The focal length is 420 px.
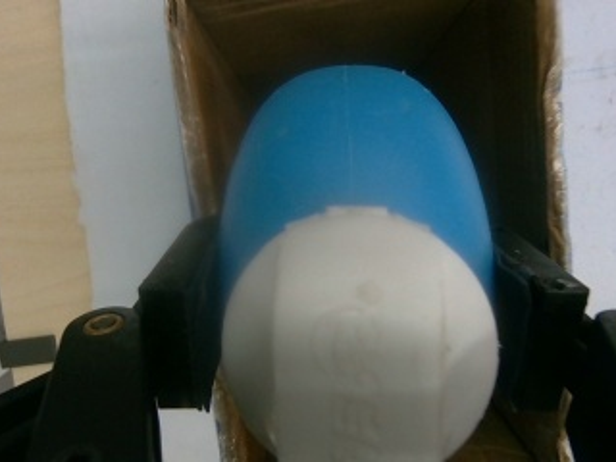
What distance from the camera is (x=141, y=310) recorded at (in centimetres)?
7.2

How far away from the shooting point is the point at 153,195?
0.28 m

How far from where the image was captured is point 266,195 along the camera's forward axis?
7.7cm

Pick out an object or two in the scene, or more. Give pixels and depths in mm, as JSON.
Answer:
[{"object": "box", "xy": [212, 106], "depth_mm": 127}]

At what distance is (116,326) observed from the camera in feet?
0.23

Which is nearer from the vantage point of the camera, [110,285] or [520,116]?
[520,116]

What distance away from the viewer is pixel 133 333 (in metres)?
0.07

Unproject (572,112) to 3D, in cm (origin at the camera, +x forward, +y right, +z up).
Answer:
(26.7, 16.9, 7.5)

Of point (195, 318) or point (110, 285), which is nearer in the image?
point (195, 318)

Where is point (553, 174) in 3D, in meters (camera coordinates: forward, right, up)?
(0.113, 0.066, 0.015)

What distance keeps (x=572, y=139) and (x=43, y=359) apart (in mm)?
402

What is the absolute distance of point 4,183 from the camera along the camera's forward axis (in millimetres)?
302

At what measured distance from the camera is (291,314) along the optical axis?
0.198ft

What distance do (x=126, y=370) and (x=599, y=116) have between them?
310 mm

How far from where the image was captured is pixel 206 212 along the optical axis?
3.92 inches

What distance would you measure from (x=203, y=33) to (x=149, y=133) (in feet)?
0.57

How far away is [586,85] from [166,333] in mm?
300

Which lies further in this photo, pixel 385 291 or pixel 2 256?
pixel 2 256
